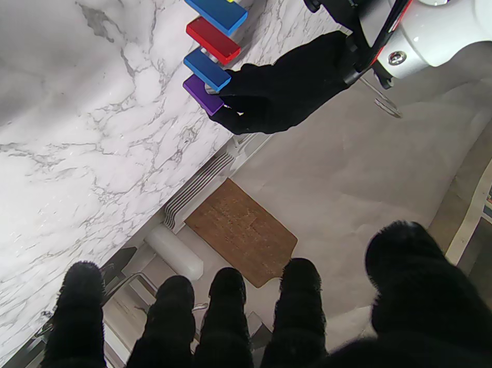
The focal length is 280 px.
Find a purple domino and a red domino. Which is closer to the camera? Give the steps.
Purple domino: at (211, 103), depth: about 28.7 cm
Red domino: at (214, 40), depth: about 23.6 cm
Compare the depths: 23.6 < 28.7
Closer: red domino
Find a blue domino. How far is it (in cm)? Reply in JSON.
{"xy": [220, 17], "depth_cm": 19.9}
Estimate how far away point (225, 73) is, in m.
0.272
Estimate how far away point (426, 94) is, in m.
0.850
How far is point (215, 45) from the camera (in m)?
0.235
